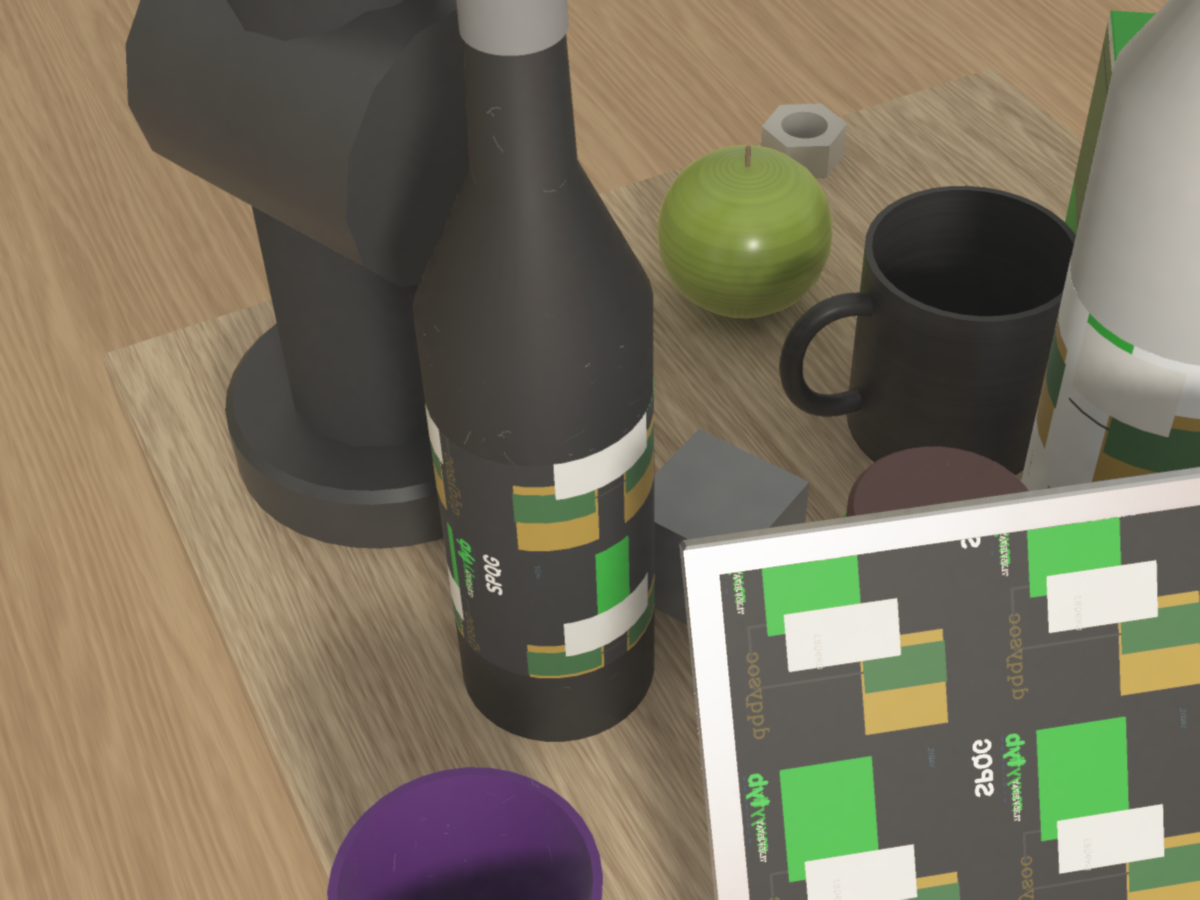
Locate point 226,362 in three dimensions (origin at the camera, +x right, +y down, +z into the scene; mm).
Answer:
(-176, -41, 790)

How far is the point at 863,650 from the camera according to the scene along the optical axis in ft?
1.567

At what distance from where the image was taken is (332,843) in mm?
606

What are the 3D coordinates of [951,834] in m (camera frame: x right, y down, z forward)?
(0.104, 0.114, 0.495)

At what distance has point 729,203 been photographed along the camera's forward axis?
751 millimetres

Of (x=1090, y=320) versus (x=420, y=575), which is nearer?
(x=1090, y=320)

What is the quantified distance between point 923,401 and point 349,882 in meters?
0.314

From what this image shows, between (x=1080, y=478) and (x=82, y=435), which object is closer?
(x=1080, y=478)

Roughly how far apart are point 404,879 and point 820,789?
0.145 meters

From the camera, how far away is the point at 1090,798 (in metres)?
0.498

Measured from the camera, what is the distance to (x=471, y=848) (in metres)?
0.548

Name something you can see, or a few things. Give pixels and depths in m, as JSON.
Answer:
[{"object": "nut", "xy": [807, 136], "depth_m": 0.898}]

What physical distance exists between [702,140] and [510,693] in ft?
4.985

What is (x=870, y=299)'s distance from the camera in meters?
0.685

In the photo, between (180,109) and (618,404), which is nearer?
(618,404)

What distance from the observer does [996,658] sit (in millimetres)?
484

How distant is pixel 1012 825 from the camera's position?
0.497 m

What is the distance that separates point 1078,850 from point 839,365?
32.0 centimetres
